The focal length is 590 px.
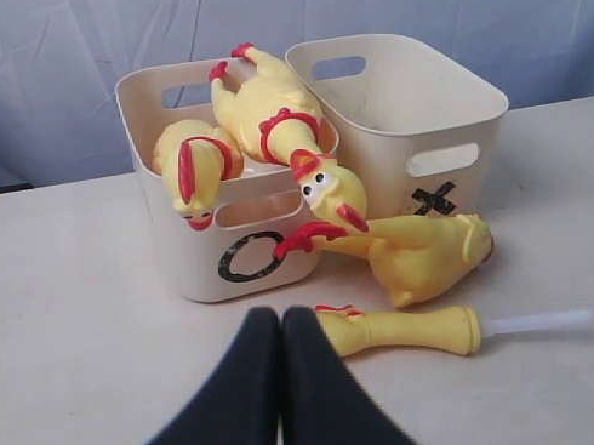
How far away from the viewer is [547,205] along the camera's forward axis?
28.05 inches

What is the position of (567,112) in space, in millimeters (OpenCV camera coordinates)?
(405, -166, 907)

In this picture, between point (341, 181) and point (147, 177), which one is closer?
point (341, 181)

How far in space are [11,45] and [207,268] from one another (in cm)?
46.1

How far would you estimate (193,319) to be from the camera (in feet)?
1.808

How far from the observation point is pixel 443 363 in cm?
52.2

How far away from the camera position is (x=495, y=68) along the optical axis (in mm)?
997

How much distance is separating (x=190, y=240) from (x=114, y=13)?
1.359ft

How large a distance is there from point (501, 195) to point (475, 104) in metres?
0.138

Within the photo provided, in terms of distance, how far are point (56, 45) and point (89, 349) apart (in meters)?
0.448

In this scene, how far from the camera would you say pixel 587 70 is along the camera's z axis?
105.4cm

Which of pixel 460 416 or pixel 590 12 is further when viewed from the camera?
pixel 590 12

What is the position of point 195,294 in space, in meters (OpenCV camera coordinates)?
(-0.094, 0.066, 0.554)

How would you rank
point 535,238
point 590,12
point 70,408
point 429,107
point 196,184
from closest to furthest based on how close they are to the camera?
point 196,184 → point 70,408 → point 535,238 → point 429,107 → point 590,12

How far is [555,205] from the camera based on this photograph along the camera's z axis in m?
0.713

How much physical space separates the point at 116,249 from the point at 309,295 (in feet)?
0.692

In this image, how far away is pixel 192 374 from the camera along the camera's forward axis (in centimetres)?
50.4

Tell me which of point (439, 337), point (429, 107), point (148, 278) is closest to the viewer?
point (439, 337)

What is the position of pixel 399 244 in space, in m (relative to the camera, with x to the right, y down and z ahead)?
(0.090, 0.019, 0.528)

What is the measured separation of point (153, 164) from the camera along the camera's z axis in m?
0.550

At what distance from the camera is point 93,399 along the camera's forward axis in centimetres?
48.1

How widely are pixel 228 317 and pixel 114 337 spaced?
0.102 metres

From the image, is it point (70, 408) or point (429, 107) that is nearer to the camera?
point (70, 408)
